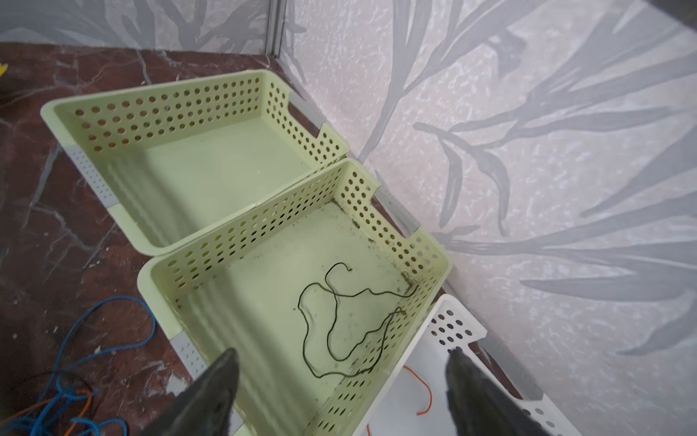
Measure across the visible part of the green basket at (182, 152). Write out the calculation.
Real size ≈ 30.0 cm
Edge pixels: (91, 187), (283, 81)
Size in pixels = √((283 - 91)² + (187 - 81)²) = 219 px
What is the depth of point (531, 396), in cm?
27.7
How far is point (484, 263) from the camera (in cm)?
39.1
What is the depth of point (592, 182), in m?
0.273
